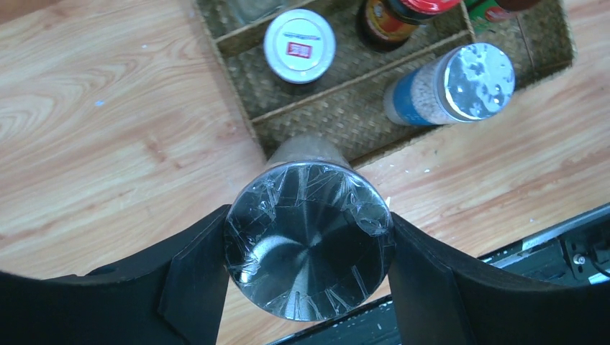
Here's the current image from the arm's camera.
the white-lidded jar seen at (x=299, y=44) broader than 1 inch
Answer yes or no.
Yes.
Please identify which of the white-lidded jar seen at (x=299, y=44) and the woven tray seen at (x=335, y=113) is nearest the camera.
The closer one is the white-lidded jar.
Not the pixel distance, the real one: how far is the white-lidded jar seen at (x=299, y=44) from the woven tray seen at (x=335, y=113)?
Roughly 12.0 centimeters.
